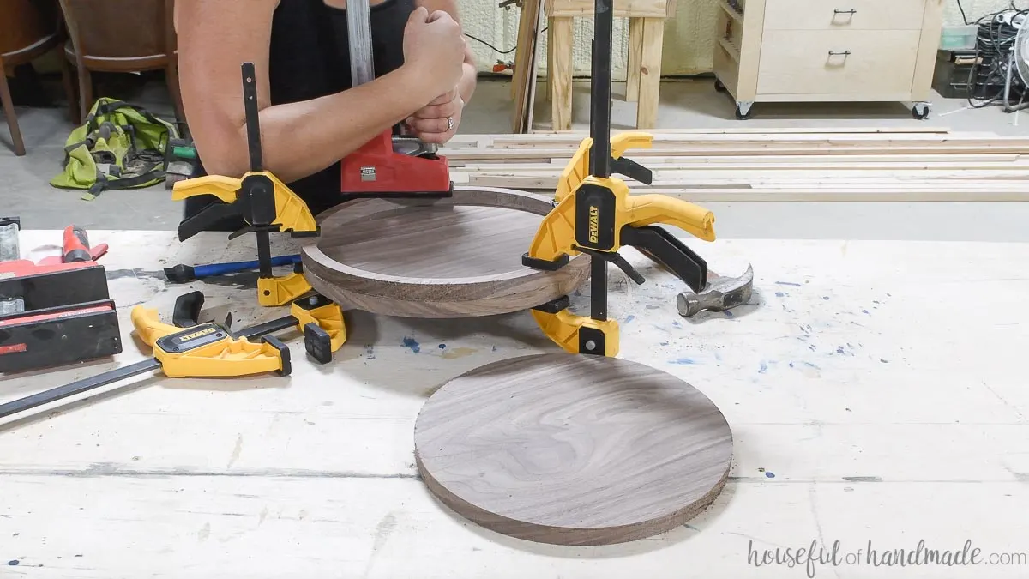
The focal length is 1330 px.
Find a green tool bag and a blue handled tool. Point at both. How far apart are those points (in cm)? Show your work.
Green tool bag: at (115, 149), depth ≈ 376.3 cm
Blue handled tool: at (221, 269), depth ≈ 168.0 cm
Difference across the image ≈ 84.4 cm
Depth difference = 376.3 - 168.0 = 208.3 cm
Total distance = sqrt(difference across the image^2 + depth difference^2) = sqrt(84.4^2 + 208.3^2) = 224.7 cm
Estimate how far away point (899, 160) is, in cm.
329.6
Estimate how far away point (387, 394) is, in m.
1.43
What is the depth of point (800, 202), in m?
3.15
